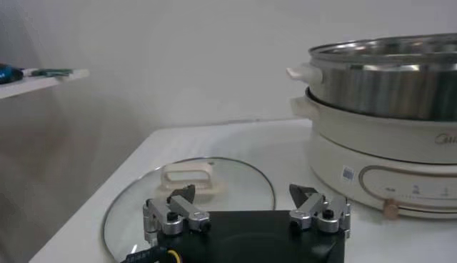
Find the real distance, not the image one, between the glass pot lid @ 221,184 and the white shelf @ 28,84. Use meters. About 0.419m
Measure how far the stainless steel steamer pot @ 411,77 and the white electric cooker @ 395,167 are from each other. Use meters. About 0.111m
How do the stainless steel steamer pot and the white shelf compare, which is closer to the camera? The stainless steel steamer pot
